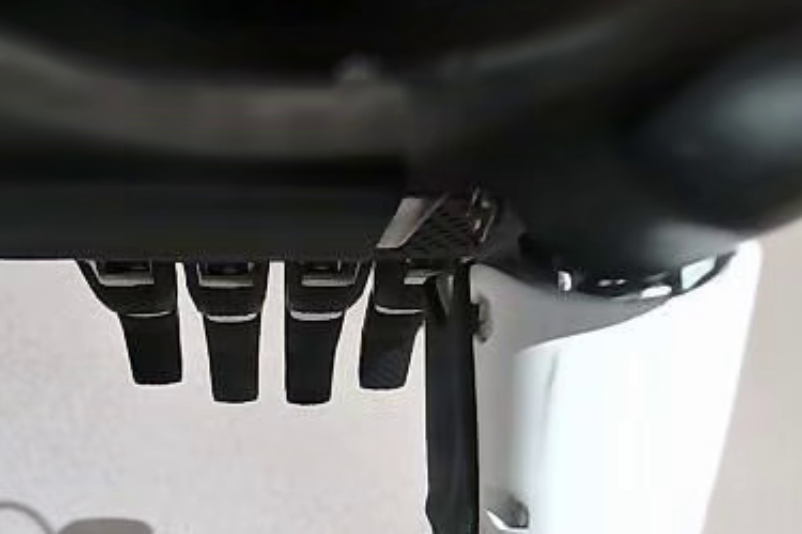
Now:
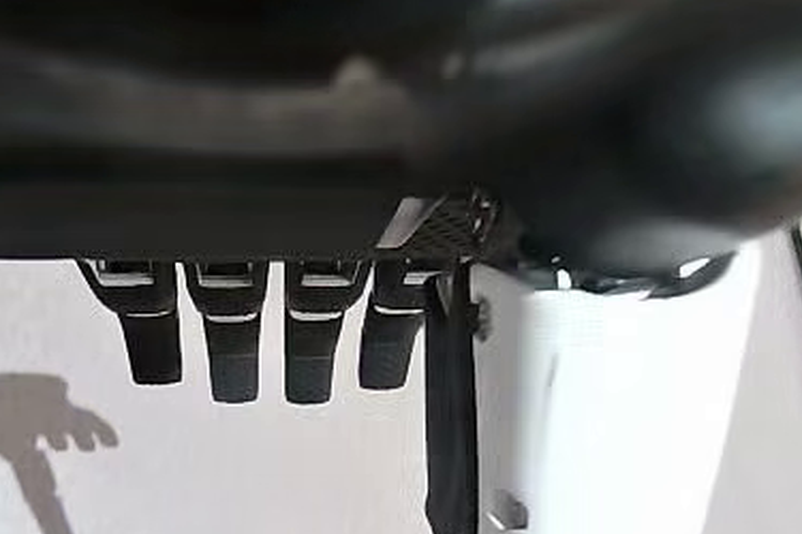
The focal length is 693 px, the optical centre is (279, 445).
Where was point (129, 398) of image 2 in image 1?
[304, 457]
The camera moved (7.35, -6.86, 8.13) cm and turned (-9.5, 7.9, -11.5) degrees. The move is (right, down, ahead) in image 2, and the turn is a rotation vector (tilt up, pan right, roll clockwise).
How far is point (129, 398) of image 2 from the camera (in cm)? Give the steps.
Match in image 1: (304, 457)
Lens distortion: small
Without the rotation = (304, 457) rotated by (9.5, -7.9, 11.5) degrees = (217, 337)
Disparity in x = 217 - 129 = 88 px
Pixels from centre = 217 - 279 = -62 px
Depth = (focal length * move right - pixels from centre * move ahead) / disparity = (693 * 7.35 - (-62) * 8.13) / 88 = (5093.55 - (-504.06)) / 88 = 5597.61 / 88 = 63.6 cm
